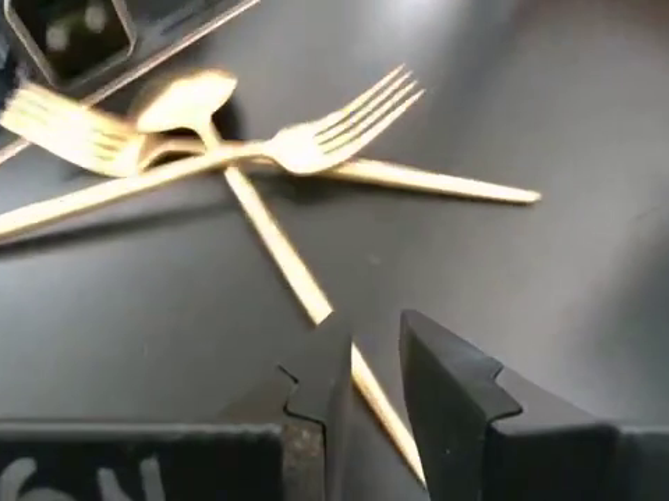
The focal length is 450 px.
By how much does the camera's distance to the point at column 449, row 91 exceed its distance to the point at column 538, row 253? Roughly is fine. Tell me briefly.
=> About 4 centimetres further away.
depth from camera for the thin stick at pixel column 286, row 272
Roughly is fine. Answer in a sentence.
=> That's 17 centimetres.
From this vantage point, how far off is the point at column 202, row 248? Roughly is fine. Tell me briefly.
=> Around 18 centimetres.
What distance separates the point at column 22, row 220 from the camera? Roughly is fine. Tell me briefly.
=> Depth: 18 centimetres.
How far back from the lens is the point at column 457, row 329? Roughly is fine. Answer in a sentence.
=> It's 16 centimetres away.
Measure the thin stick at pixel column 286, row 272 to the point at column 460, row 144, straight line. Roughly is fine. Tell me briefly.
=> Just about 10 centimetres.
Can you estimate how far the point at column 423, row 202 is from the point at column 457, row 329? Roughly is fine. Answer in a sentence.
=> That's roughly 5 centimetres.
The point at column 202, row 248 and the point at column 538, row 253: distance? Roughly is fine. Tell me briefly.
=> Just about 13 centimetres.
